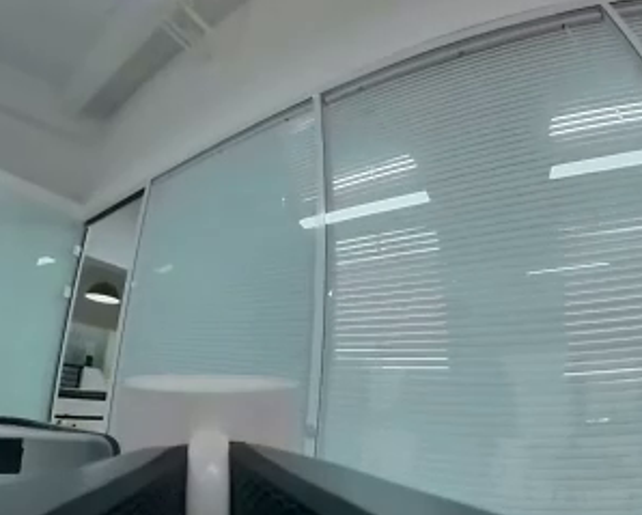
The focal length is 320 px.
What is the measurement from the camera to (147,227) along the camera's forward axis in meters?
1.79

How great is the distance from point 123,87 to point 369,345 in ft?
9.98

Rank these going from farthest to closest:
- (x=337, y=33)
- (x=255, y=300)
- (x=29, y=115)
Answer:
1. (x=29, y=115)
2. (x=337, y=33)
3. (x=255, y=300)

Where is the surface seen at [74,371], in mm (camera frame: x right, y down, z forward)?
(-1919, 902, 1977)

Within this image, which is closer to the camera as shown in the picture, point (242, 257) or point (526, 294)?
point (526, 294)

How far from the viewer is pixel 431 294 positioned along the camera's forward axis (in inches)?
37.47

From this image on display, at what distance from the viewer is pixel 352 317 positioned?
103.2 cm

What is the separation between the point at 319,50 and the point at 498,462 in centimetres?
176.5

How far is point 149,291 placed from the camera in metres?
1.58

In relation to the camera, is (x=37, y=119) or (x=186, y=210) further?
(x=37, y=119)

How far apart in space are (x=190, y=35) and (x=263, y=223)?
192.0 centimetres

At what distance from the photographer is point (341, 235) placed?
115.3cm

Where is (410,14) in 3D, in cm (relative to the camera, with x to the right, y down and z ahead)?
(45.0, -107.3, 134.2)

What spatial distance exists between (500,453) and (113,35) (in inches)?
128.62

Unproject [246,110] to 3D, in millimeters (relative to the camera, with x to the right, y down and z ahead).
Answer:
(-356, -777, 1629)

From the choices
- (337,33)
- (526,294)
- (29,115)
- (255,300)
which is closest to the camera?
(526,294)

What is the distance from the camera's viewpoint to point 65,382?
6.393 feet

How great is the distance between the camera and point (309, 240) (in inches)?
47.44

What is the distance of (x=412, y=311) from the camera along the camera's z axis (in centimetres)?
95.9

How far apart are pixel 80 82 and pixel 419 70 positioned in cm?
281.4

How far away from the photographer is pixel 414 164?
43.91 inches

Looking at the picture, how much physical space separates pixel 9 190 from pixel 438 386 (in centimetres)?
301.8
